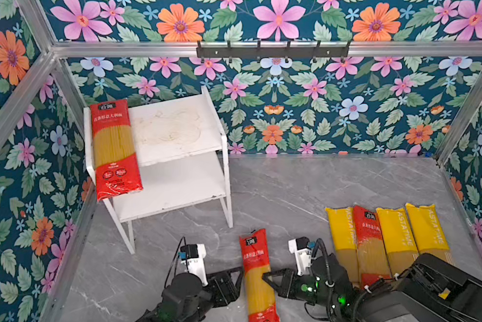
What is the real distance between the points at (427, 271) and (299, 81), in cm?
66.5
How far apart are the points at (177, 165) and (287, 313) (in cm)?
50.1
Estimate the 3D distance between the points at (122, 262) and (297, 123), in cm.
68.1
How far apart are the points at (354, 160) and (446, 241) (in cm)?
39.0
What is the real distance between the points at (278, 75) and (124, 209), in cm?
56.5
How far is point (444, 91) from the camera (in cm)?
107.0
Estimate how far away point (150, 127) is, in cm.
83.9
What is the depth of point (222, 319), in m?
0.886
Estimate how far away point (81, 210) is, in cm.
115.4
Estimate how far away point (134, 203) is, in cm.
91.0
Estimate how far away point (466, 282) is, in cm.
52.2
